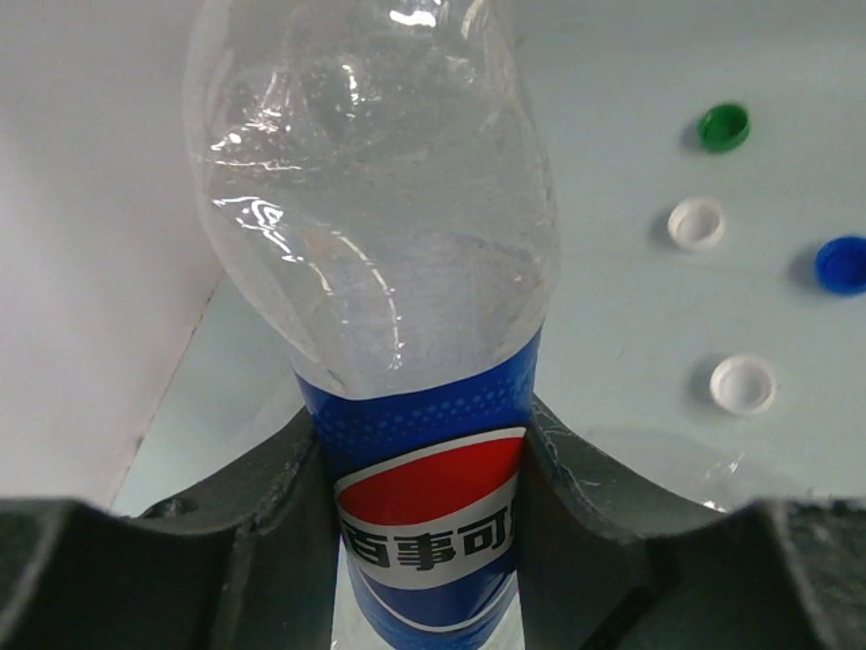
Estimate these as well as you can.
- is the blue cap at (850, 257) on the left or right of the robot's hand in this shot?
- right
- If the white cap at (694, 224) marks the destination, how far should the blue cap at (850, 257) travel left/right, up/down and forward/back as the camera sees it? Answer in cm.
- left by 5.9 centimetres, up by 2.7 centimetres, forward by 5.5 centimetres
- Looking at the image, is the green cap at (723, 127) to the left or to the right of the gripper's fingertips?
- right
- If the gripper were moved 12 centimetres forward, would its fingertips stop short of the green cap at (723, 127)? Reply YES or NO.
- YES
